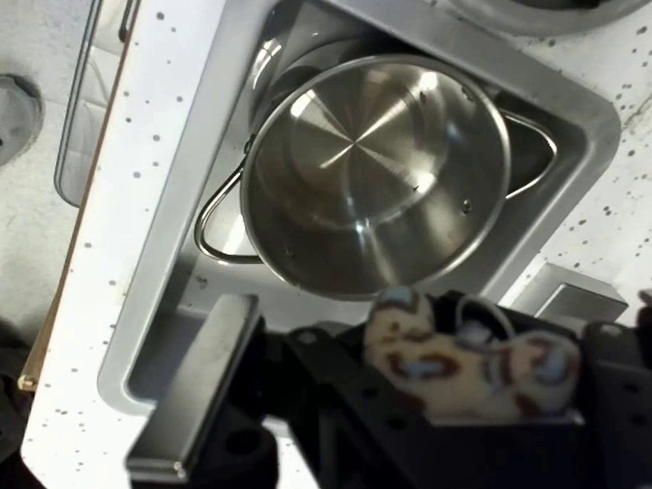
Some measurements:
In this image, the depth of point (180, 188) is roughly 224 millimetres.
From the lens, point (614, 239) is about 278 millimetres away.
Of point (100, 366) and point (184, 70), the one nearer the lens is point (184, 70).
